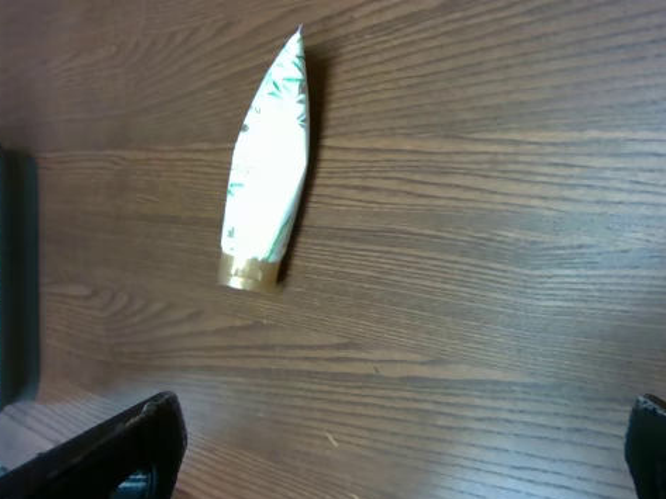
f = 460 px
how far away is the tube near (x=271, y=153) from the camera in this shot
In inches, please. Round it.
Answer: 14 inches
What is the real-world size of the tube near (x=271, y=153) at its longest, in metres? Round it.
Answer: 0.20 metres
